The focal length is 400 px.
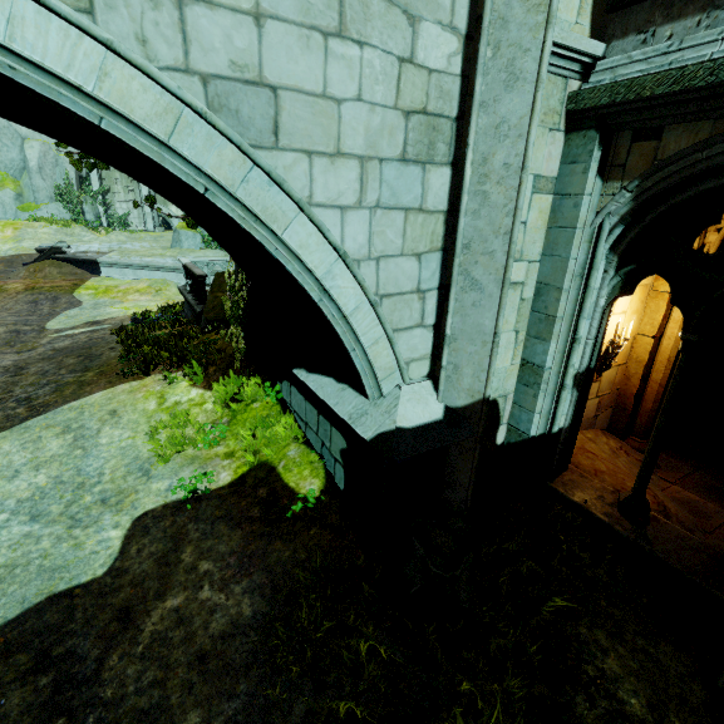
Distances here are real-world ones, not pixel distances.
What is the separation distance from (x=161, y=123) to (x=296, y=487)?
4523 millimetres

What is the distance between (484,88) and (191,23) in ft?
8.04

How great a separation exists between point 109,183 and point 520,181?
126 ft

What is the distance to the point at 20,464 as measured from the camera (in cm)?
639

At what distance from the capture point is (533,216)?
15.5ft

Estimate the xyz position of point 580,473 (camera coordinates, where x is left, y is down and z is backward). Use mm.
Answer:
(-3042, 1565, -5644)

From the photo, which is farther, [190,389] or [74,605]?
[190,389]

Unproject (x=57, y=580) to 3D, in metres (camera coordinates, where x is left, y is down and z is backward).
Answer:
(3.63, 2.60, -4.63)

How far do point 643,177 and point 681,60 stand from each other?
0.92 m

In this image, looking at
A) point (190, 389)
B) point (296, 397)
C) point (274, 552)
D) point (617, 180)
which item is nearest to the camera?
point (617, 180)

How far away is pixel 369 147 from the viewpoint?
372 centimetres

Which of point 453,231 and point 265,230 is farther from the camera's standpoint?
point 453,231

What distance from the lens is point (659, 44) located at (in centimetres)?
381

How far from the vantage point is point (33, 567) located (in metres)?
4.74

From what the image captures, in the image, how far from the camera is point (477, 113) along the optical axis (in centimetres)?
374

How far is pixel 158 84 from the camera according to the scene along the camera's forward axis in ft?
9.08

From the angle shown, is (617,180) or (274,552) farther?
(274,552)

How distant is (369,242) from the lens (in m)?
4.04

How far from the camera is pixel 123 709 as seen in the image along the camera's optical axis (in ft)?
11.8

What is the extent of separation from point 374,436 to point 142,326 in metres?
10.8

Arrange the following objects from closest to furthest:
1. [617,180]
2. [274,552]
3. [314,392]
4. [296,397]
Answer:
1. [617,180]
2. [274,552]
3. [314,392]
4. [296,397]

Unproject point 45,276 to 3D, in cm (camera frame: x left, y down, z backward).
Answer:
(1518, -407, -1900)

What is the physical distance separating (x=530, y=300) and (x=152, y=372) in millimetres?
7670
